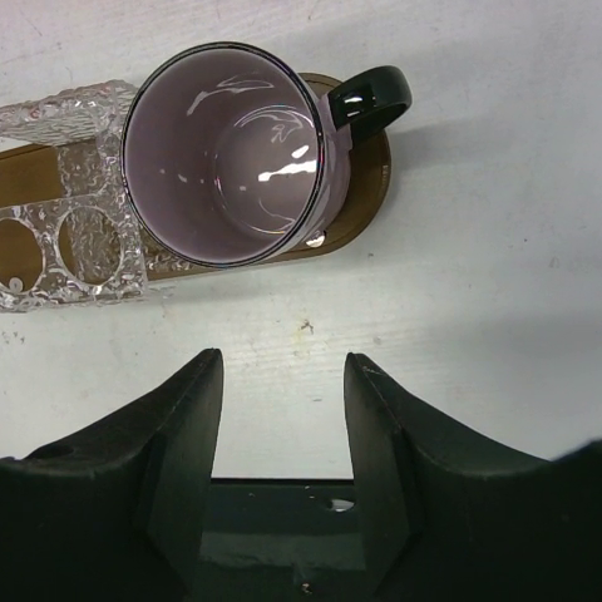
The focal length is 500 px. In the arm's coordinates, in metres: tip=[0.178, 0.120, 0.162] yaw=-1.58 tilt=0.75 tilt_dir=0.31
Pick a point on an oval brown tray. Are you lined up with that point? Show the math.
Oval brown tray: at (363, 202)
Spot straight below the gripper: (360, 287)
Error right in the picture ≈ 0.005 m
Error up in the picture ≈ 0.051 m
Picture right, in the arm's axes = (cos(yaw), sin(yaw)) = (cos(-1.58), sin(-1.58)) = (-0.009, -1.000)
Picture up, in the arm's axes = (-sin(yaw), cos(yaw)) = (1.000, -0.009)
Move = error right × picture right + error up × picture up = 0.005 × (-0.009, -1.000) + 0.051 × (1.000, -0.009) = (0.051, -0.005) m
Goal = tip + move = (0.178, 0.120) + (0.051, -0.005) = (0.229, 0.115) m
Distance to move = √(0.051² + (-0.005)²) = 0.051 m
Lined up (within 0.02 m)? 0.051 ≥ 0.02, so no
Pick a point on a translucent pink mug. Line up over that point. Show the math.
Translucent pink mug: at (225, 151)
Spot straight below the gripper: (360, 287)
Error right in the picture ≈ -0.071 m
Error up in the picture ≈ 0.078 m
Picture right, in the arm's axes = (cos(yaw), sin(yaw)) = (cos(-1.58), sin(-1.58)) = (-0.009, -1.000)
Picture up, in the arm's axes = (-sin(yaw), cos(yaw)) = (1.000, -0.009)
Move = error right × picture right + error up × picture up = -0.071 × (-0.009, -1.000) + 0.078 × (1.000, -0.009) = (0.079, 0.070) m
Goal = tip + move = (0.178, 0.120) + (0.079, 0.070) = (0.257, 0.190) m
Distance to move = √(0.079² + 0.070²) = 0.106 m
Lined up to begin with (within 0.02 m)? 0.106 ≥ 0.02, so no
